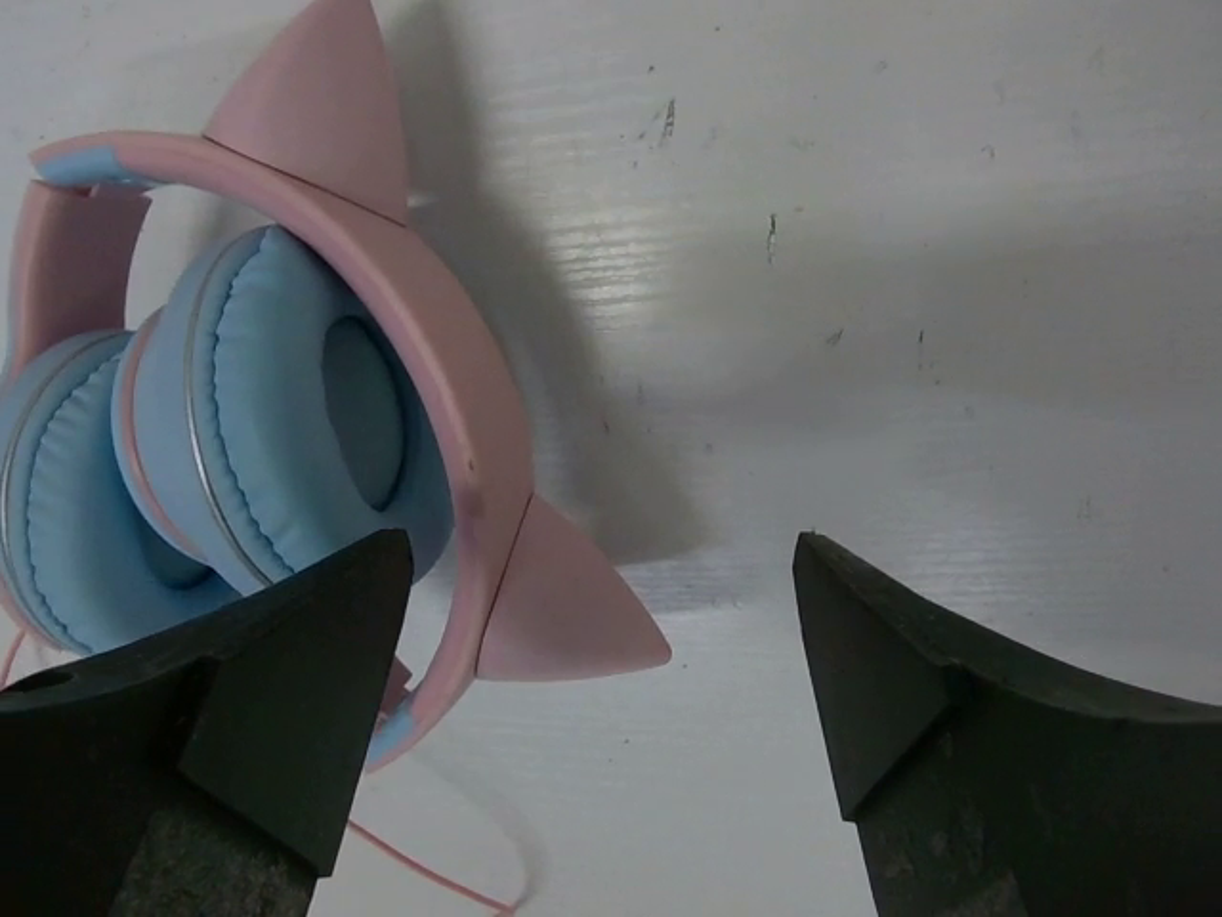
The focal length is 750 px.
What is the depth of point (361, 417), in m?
0.165
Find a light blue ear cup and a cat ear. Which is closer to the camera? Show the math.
Light blue ear cup: pixel (287, 440), depth ≈ 14.1 cm
Cat ear: pixel (566, 621), depth ≈ 17.3 cm
Compare the depths: 14.1 < 17.3
Answer: light blue ear cup
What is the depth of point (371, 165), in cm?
16.0
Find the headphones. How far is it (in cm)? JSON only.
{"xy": [316, 396], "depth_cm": 14.6}
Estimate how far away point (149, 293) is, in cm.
22.4
